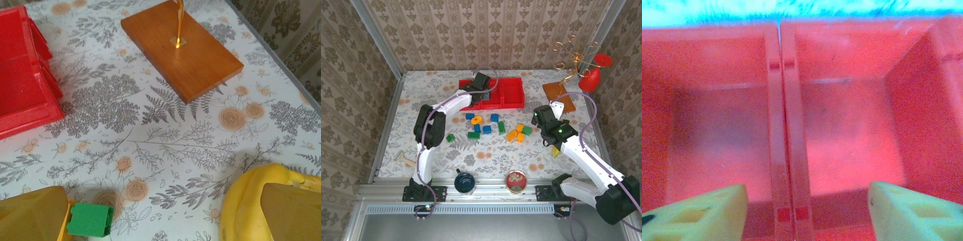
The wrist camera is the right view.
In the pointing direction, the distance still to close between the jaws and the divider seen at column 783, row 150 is 0.9 in.
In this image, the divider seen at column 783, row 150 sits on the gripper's left.
